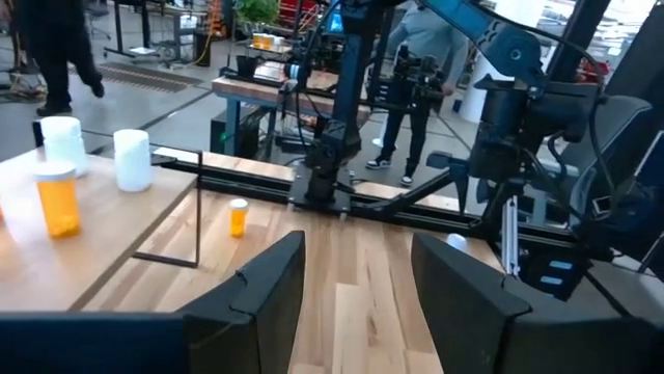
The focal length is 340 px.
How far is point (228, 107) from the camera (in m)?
1.71
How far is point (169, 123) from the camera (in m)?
3.19
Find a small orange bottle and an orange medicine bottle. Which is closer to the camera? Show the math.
Small orange bottle: pixel (239, 203), depth ≈ 55.1 cm
Orange medicine bottle: pixel (56, 171), depth ≈ 26.1 cm
Comparison: 26.1 < 55.1
Closer: orange medicine bottle
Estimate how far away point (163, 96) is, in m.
3.91
